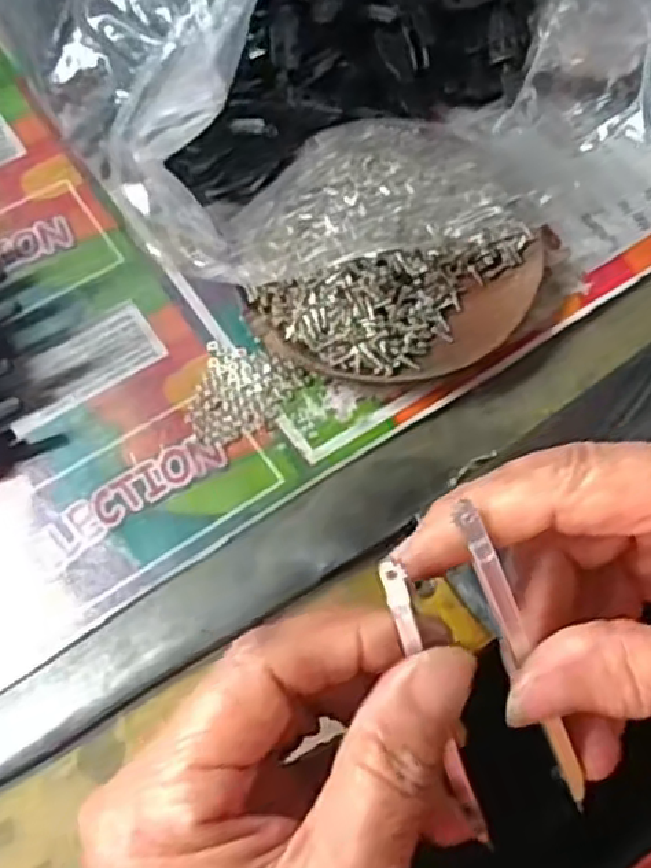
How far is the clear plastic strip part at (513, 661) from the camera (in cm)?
20.3
